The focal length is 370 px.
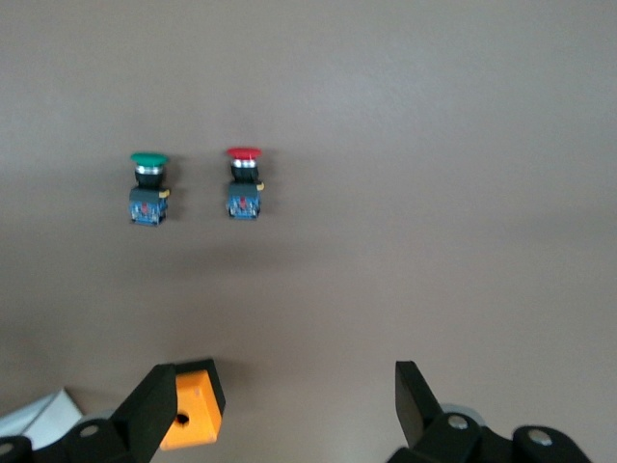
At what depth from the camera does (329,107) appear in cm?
41.7

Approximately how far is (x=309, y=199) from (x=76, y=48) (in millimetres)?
300

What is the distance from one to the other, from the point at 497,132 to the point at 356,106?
0.167m

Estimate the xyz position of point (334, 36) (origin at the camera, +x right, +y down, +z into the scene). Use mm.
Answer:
(25, -211, 398)

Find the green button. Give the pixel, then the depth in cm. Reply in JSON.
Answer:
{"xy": [147, 190], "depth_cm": 41.6}

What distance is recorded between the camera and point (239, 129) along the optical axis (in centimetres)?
42.3

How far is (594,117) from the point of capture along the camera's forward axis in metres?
0.424

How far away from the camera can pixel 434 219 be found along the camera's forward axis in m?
0.454

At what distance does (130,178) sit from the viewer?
17.15 inches

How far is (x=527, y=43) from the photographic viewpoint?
1.319 ft

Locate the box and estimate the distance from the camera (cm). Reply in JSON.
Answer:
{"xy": [190, 415], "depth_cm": 45.0}

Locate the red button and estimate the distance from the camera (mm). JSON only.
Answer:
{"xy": [243, 184], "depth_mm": 415}

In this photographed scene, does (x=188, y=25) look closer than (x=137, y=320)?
Yes

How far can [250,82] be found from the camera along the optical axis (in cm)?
40.9

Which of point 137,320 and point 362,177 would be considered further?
point 137,320

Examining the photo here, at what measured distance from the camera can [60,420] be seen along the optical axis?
1.578 feet

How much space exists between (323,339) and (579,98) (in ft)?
1.370

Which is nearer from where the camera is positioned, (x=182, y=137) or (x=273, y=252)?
(x=182, y=137)

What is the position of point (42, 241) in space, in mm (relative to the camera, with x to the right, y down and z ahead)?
(-329, 11, 453)

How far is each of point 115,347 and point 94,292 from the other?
8.1 cm
